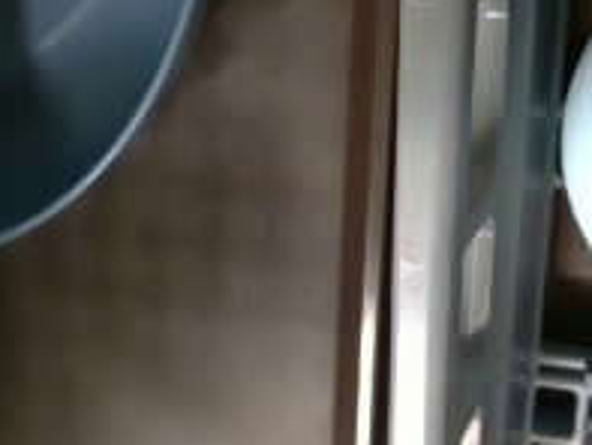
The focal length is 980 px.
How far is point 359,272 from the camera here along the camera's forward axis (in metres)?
0.260

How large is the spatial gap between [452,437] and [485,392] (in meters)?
0.025

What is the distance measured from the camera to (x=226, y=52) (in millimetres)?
258

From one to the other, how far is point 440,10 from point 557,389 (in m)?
0.129

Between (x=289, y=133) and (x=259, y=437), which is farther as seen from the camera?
(x=259, y=437)

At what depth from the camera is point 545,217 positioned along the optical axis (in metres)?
0.225

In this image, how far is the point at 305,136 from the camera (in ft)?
0.842

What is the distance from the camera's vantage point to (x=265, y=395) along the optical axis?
0.929 ft

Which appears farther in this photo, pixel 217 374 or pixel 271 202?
pixel 217 374

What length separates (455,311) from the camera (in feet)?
0.516

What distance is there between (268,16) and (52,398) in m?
0.142

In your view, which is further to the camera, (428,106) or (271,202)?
(271,202)

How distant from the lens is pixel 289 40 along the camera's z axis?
25.1cm

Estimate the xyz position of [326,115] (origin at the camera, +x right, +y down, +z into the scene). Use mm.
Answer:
(8, -27, 253)

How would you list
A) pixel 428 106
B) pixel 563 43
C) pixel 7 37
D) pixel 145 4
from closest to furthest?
pixel 428 106 → pixel 563 43 → pixel 145 4 → pixel 7 37

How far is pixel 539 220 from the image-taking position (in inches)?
8.73

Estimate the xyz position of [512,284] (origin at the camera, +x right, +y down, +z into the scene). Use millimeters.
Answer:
(43, 12, 192)

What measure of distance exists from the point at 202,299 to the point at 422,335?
0.444ft

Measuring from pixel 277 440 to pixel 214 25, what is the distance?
0.119m

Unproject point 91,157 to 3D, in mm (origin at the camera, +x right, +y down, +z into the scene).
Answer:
(-48, -15, 232)

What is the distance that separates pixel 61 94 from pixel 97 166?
0.059 meters

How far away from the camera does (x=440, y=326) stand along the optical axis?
0.507 ft

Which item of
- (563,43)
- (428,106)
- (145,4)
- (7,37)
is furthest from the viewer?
(7,37)
